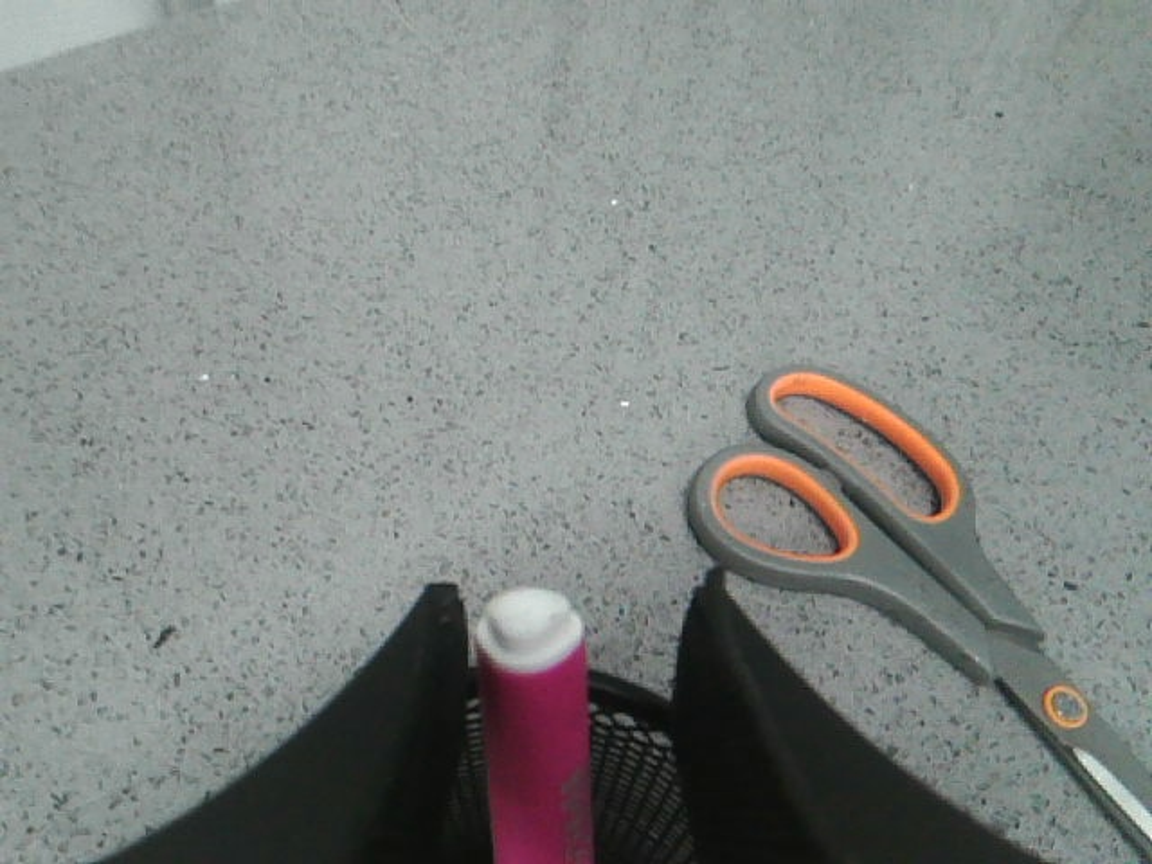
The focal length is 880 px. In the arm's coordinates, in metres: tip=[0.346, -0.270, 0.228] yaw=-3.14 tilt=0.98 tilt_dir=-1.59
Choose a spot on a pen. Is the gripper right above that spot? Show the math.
Pen: at (535, 738)
Going straight down, the gripper lands at: (570, 667)
Gap right in the picture ≈ -0.005 m
Gap up in the picture ≈ -0.008 m
Picture right, in the arm's axes = (cos(yaw), sin(yaw)) = (cos(-3.14), sin(-3.14)) = (-1.000, -0.002)
Picture up, in the arm's axes = (-sin(yaw), cos(yaw)) = (0.002, -1.000)
Move = gap right × picture right + gap up × picture up = -0.005 × (-1.000, -0.002) + (-0.008) × (0.002, -1.000) = (0.005, 0.008) m
Target = tip + move = (0.346, -0.270) + (0.005, 0.008) = (0.351, -0.262) m
Distance to move = √(0.005² + 0.008²) = 0.009 m
Lined up (within 0.02 m)? 0.009 < 0.02, so yes
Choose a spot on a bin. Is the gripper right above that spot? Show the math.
Bin: at (630, 776)
Going straight down, the gripper lands at: (570, 667)
Gap right in the picture ≈ 0.012 m
Gap up in the picture ≈ -0.007 m
Picture right, in the arm's axes = (cos(yaw), sin(yaw)) = (cos(-3.14), sin(-3.14)) = (-1.000, -0.002)
Picture up, in the arm's axes = (-sin(yaw), cos(yaw)) = (0.002, -1.000)
Move = gap right × picture right + gap up × picture up = 0.012 × (-1.000, -0.002) + (-0.007) × (0.002, -1.000) = (-0.012, 0.007) m
Target = tip + move = (0.346, -0.270) + (-0.012, 0.007) = (0.334, -0.263) m
Distance to move = √((-0.012)² + 0.007²) = 0.014 m
Lined up (within 0.02 m)? 0.014 < 0.02, so yes
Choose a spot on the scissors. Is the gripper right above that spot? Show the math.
Scissors: at (864, 522)
Going straight down, the gripper lands at: (570, 667)
Gap right in the picture ≈ 0.090 m
Gap up in the picture ≈ 0.080 m
Picture right, in the arm's axes = (cos(yaw), sin(yaw)) = (cos(-3.14), sin(-3.14)) = (-1.000, -0.002)
Picture up, in the arm's axes = (-sin(yaw), cos(yaw)) = (0.002, -1.000)
Move = gap right × picture right + gap up × picture up = 0.090 × (-1.000, -0.002) + 0.080 × (0.002, -1.000) = (-0.090, -0.080) m
Target = tip + move = (0.346, -0.270) + (-0.090, -0.080) = (0.256, -0.350) m
Distance to move = √((-0.090)² + (-0.080)²) = 0.120 m
Lined up (within 0.02 m)? 0.120 ≥ 0.02, so no
